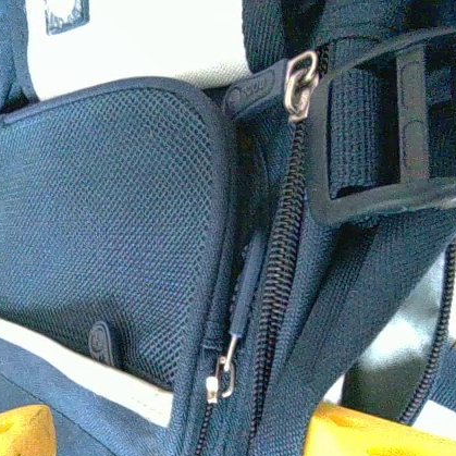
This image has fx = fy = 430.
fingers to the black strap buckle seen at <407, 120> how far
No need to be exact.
Around 8 centimetres
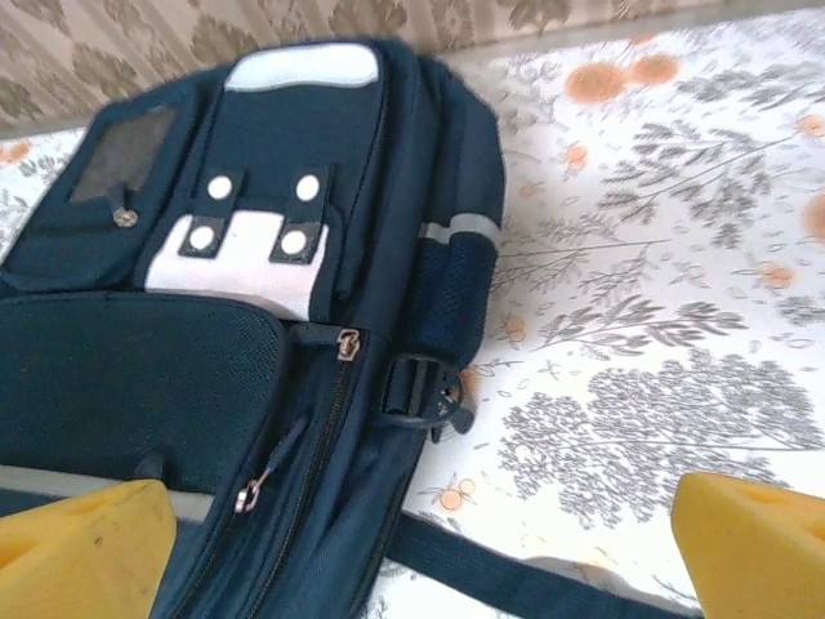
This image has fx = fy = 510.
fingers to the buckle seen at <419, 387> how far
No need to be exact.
Around 13 centimetres
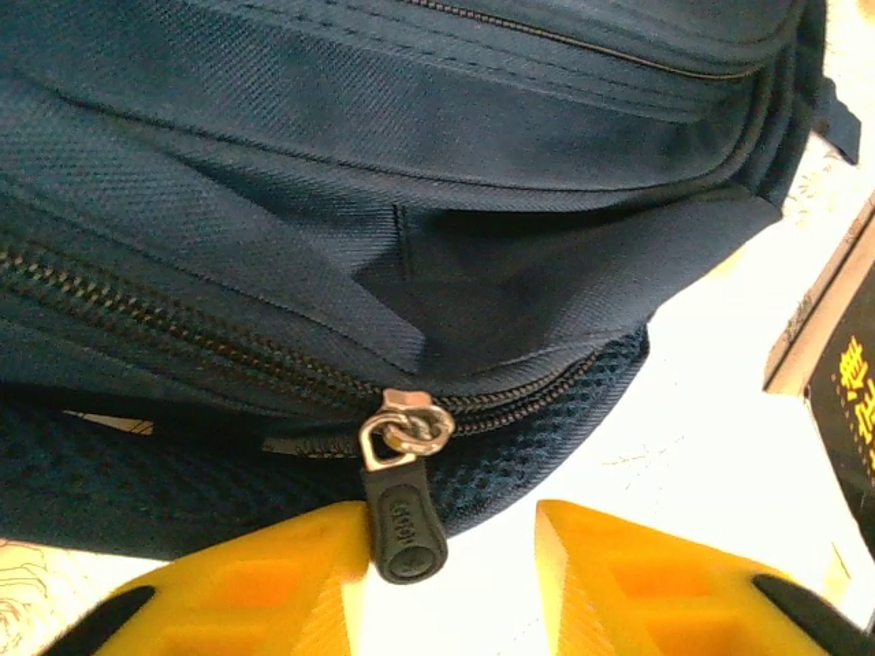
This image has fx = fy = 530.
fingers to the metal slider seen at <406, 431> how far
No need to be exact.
Around 2 centimetres
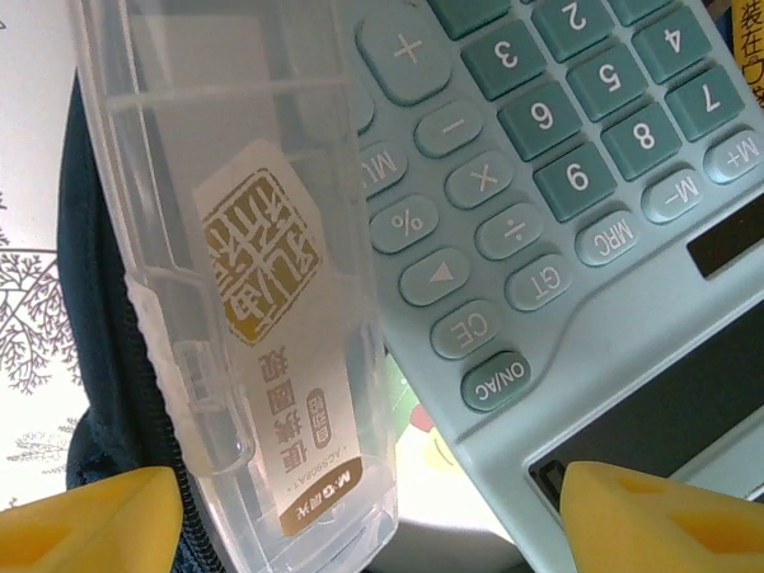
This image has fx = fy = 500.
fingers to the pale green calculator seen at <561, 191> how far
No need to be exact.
Around 8 centimetres
